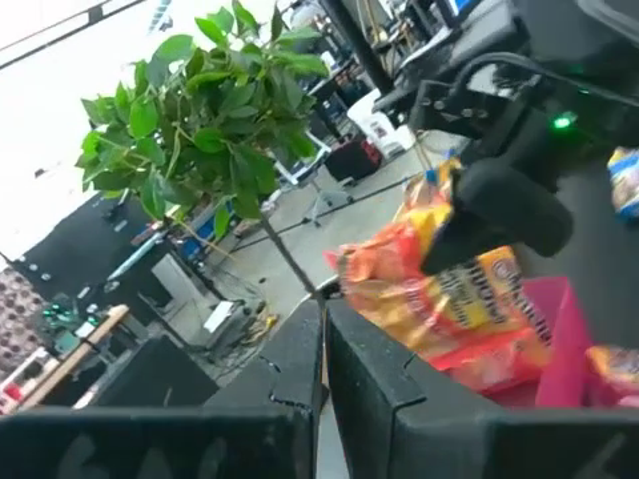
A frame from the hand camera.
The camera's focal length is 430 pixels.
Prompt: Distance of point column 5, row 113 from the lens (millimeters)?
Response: 3415 millimeters.

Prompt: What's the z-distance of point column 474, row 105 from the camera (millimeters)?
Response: 291 millimeters.

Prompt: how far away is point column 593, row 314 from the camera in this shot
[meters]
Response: 0.438 meters.

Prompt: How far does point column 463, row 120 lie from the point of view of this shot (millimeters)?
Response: 297 millimeters.

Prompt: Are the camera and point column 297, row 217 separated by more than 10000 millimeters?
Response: Nope.

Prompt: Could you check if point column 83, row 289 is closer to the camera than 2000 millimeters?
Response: Nope.

